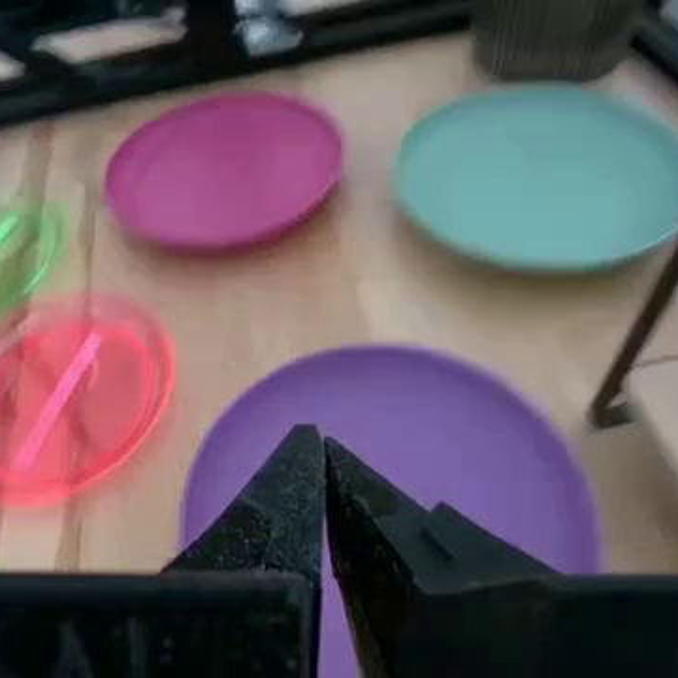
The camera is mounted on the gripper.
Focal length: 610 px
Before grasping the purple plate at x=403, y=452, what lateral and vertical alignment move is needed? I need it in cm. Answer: right: 7.1 cm and down: 11.7 cm
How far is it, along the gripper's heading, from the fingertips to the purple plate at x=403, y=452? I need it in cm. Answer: ~19.5 cm
